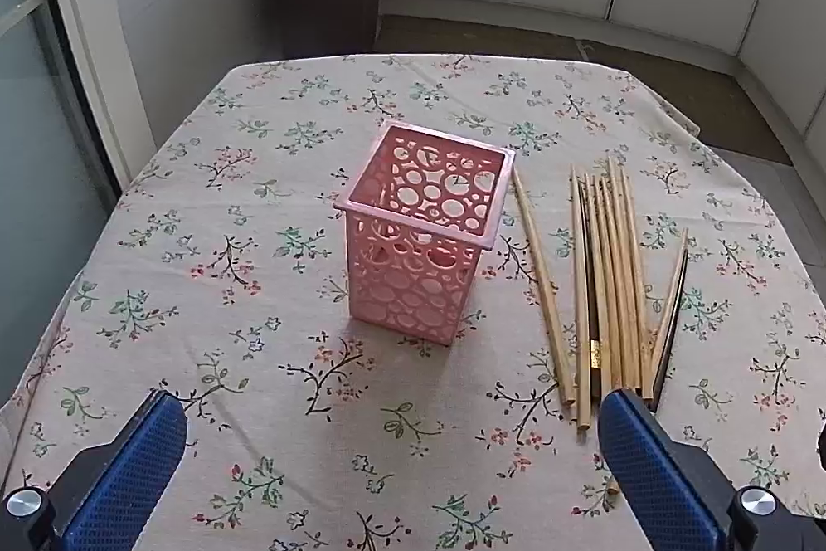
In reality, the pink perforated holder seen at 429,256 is 6.9 cm wide.
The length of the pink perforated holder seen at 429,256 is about 11.8 cm.
